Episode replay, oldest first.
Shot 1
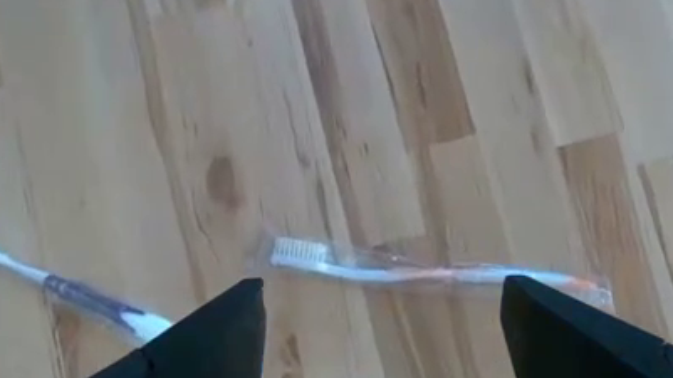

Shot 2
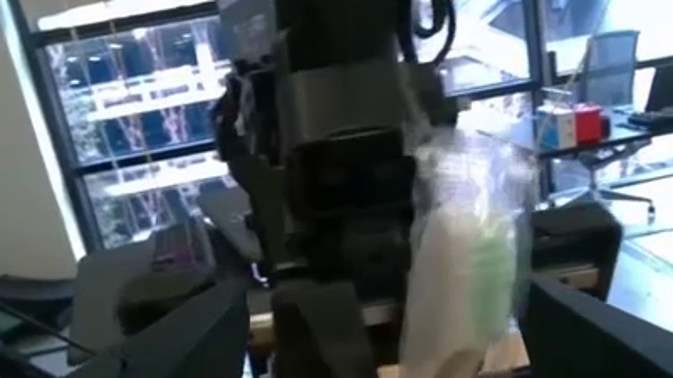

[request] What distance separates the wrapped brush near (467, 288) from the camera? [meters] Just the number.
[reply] 0.099
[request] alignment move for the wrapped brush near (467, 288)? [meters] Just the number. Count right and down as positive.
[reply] +0.013, -0.006
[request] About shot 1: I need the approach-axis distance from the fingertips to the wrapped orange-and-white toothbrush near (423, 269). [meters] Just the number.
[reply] 0.186
